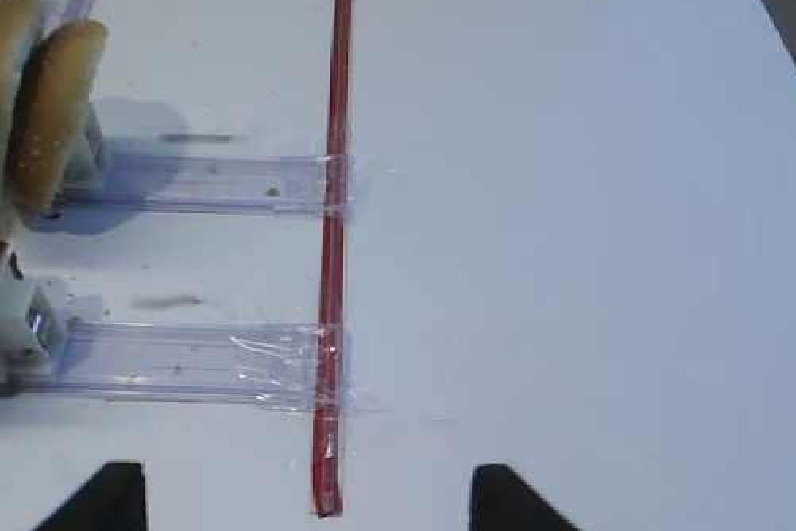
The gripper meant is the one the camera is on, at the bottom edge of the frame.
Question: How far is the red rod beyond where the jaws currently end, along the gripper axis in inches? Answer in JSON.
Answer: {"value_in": 7.0}

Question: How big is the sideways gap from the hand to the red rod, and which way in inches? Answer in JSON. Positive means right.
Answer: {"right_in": 0.4}

